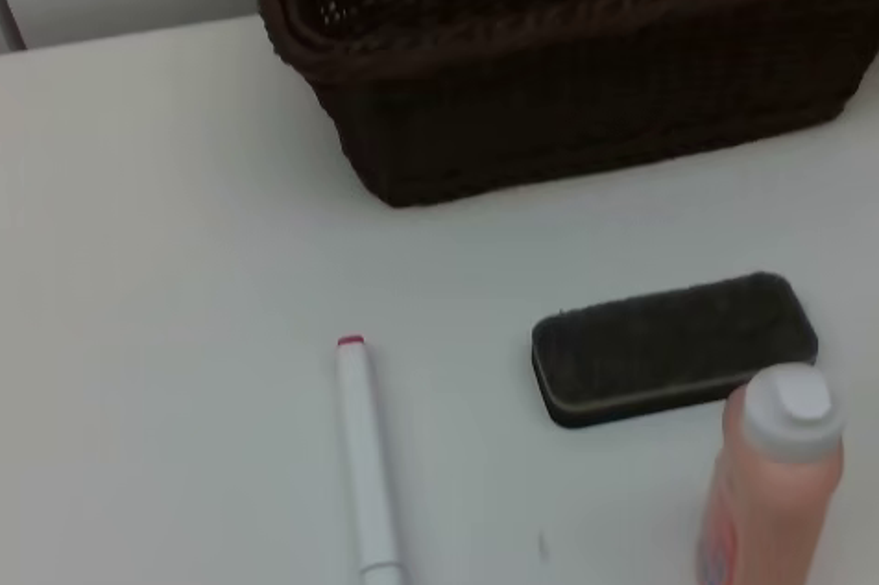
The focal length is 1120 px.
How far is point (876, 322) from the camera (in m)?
0.465
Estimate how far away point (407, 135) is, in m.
0.481
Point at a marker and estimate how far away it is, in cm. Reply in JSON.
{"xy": [383, 573], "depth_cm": 39.4}
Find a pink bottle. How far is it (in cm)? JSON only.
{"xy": [780, 462], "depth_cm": 31.3}
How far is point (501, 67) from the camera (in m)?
0.459
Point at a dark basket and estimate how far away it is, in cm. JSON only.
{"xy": [460, 93], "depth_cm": 46.7}
